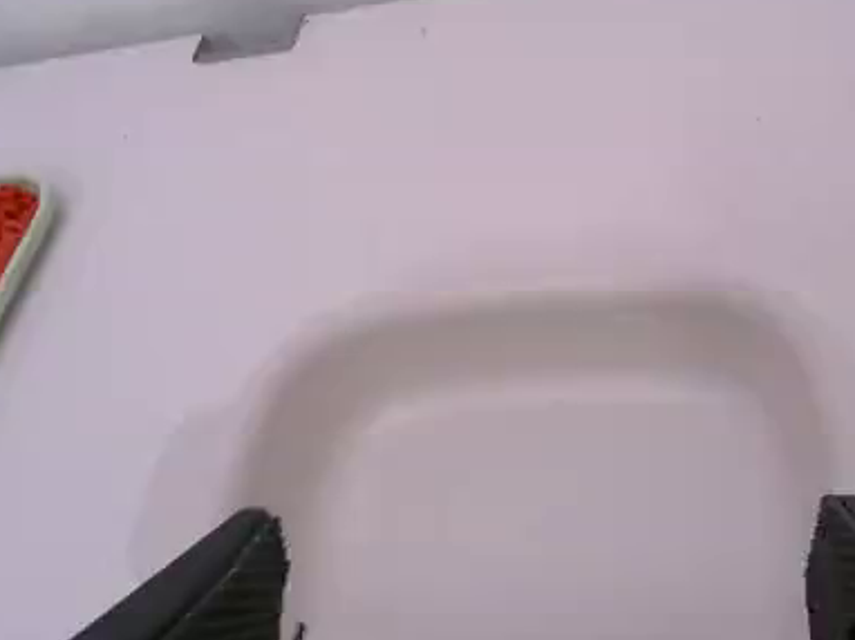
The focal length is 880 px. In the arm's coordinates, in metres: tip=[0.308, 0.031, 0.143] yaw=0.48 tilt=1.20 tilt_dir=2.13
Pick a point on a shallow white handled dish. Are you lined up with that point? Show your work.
Shallow white handled dish: at (565, 441)
Going straight down, the gripper lands: below the picture
Error right in the picture ≈ -0.031 m
Error up in the picture ≈ 0.111 m
Picture right, in the arm's axes = (cos(yaw), sin(yaw)) = (cos(0.48), sin(0.48)) = (0.887, 0.462)
Picture up, in the arm's axes = (-sin(yaw), cos(yaw)) = (-0.462, 0.887)
Move = error right × picture right + error up × picture up = -0.031 × (0.887, 0.462) + 0.111 × (-0.462, 0.887) = (-0.079, 0.084) m
Goal = tip + move = (0.308, 0.031) + (-0.079, 0.084) = (0.229, 0.115) m
Length of the move = √((-0.079)² + 0.084²) = 0.115 m
Lined up (within 0.02 m)? 0.115 ≥ 0.02, so no
